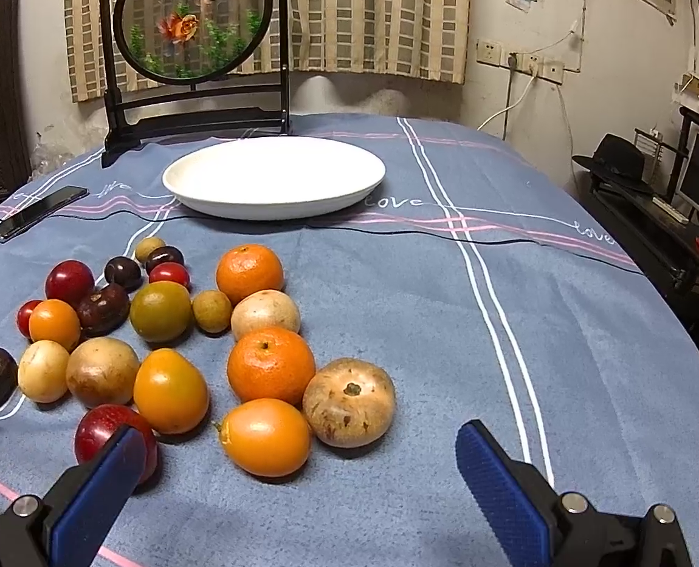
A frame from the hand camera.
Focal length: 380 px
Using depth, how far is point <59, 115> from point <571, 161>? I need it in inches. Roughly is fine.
83 inches
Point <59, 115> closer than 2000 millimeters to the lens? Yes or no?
yes
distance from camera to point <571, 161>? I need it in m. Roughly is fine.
1.22 meters
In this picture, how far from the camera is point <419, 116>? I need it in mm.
1206 millimeters
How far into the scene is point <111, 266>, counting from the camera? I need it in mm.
250 millimeters
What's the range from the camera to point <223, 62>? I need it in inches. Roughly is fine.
22 inches
